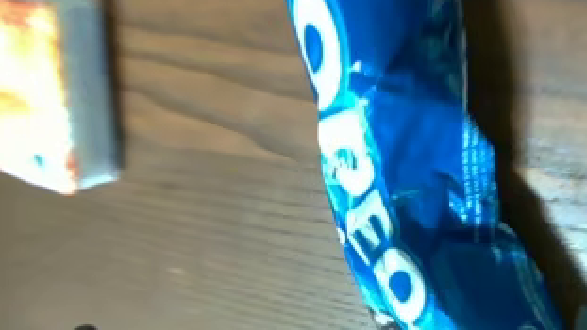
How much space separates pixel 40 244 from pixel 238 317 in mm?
128

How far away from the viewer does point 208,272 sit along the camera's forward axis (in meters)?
0.25

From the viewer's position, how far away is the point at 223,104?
219 mm

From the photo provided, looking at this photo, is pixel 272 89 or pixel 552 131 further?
pixel 272 89

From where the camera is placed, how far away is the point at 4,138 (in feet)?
0.84

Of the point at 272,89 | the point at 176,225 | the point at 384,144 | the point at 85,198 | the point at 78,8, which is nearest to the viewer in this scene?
the point at 384,144

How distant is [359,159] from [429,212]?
0.02m

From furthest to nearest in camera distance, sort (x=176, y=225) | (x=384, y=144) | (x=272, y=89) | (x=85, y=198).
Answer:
(x=85, y=198) → (x=176, y=225) → (x=272, y=89) → (x=384, y=144)

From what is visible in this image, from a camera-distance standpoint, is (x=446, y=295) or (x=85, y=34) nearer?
(x=446, y=295)

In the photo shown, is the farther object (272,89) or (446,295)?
(272,89)

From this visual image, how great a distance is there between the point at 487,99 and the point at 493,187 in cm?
2.6

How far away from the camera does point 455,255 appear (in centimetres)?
14.9

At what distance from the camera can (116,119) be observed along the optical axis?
0.26m

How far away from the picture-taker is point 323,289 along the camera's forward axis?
214mm

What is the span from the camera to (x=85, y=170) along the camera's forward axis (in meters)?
0.24

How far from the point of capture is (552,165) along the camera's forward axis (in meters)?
0.16

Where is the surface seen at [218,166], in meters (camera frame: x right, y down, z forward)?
(-0.028, 0.001, 0.228)

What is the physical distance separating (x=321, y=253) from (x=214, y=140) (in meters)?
0.06

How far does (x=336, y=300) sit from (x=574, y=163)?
0.09 meters

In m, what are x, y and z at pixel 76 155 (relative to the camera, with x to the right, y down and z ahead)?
(-0.082, -0.004, 0.236)

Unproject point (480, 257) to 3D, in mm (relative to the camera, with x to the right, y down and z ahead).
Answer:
(47, 23, 151)

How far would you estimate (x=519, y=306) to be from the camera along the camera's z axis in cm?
15.1

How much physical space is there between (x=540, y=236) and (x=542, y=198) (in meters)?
0.01
